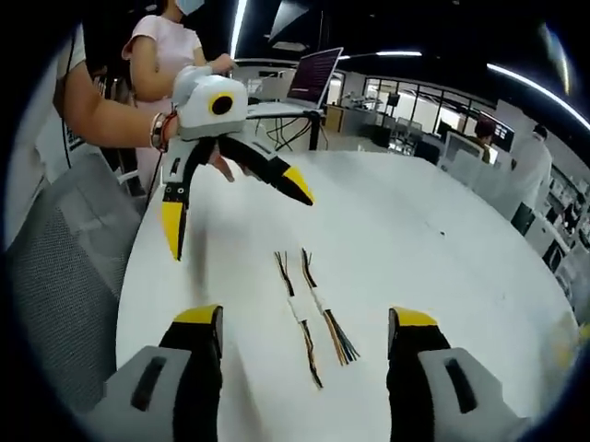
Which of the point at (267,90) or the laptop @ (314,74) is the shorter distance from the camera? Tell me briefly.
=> The laptop @ (314,74) is nearer the lens.
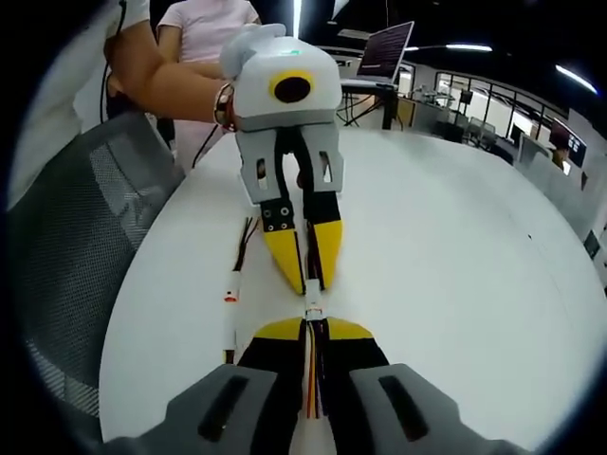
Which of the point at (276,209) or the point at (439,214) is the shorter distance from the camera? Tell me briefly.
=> The point at (276,209) is nearer the lens.
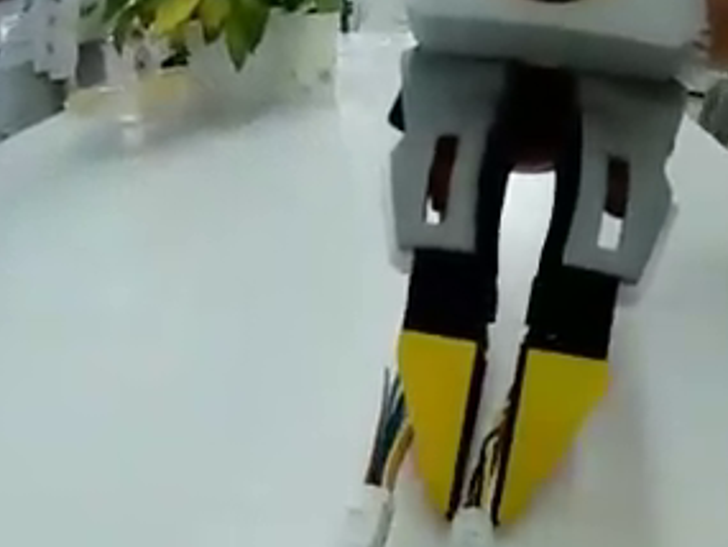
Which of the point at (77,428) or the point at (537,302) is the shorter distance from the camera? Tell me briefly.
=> The point at (537,302) is nearer the lens.
